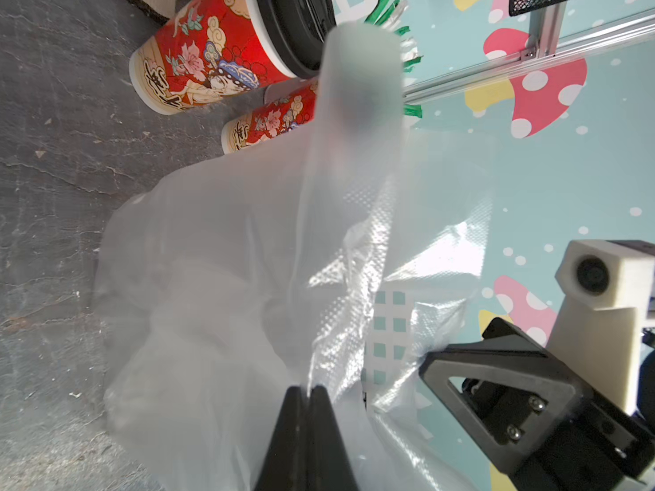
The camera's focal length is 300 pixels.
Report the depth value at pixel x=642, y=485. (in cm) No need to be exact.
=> 16 cm.
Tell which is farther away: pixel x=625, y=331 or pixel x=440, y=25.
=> Pixel x=440, y=25.
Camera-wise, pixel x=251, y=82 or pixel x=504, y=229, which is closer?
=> Pixel x=251, y=82.
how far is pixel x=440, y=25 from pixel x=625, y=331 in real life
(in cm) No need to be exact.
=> 68 cm.
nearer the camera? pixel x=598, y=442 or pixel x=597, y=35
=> Pixel x=598, y=442.
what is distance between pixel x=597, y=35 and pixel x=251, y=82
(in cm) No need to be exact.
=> 81 cm.
